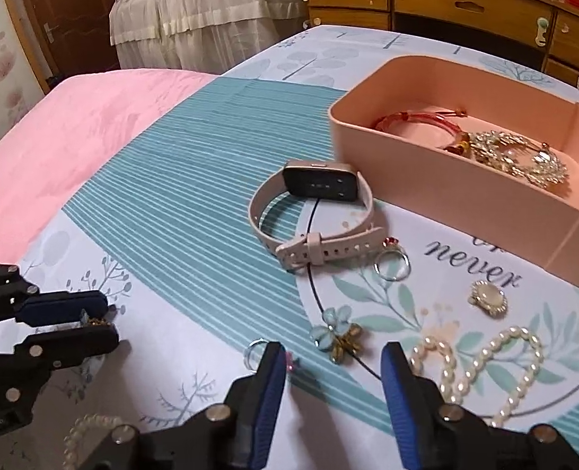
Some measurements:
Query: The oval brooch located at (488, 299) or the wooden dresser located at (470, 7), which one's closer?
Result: Looks like the oval brooch.
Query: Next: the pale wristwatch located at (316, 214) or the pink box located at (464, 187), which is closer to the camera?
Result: Closer: the pink box
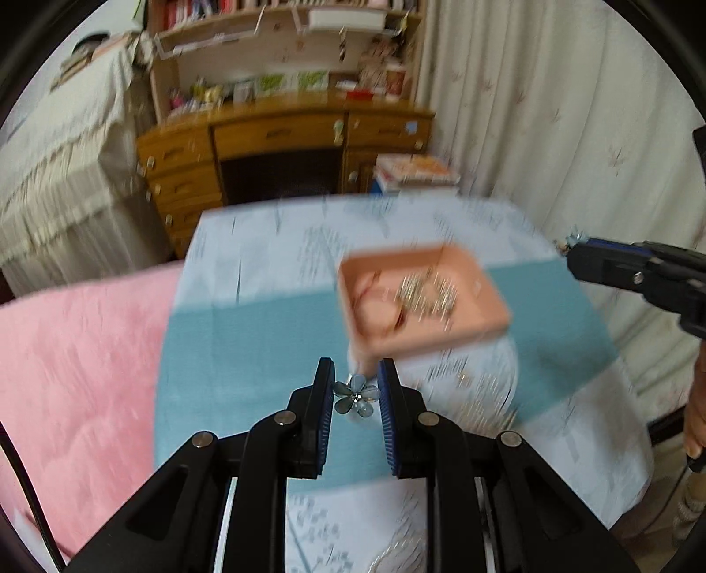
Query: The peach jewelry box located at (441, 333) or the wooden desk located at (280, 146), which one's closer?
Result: Looks like the peach jewelry box.
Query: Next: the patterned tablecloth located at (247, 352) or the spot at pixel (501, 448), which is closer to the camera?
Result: Closer: the spot at pixel (501, 448)
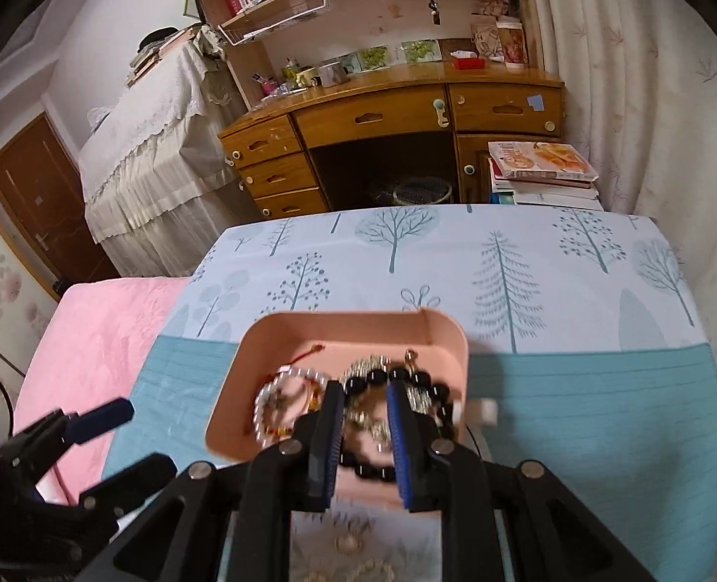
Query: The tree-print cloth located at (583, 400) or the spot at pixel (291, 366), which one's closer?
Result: Looks like the tree-print cloth located at (583, 400).
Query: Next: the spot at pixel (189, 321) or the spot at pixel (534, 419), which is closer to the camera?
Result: Closer: the spot at pixel (534, 419)
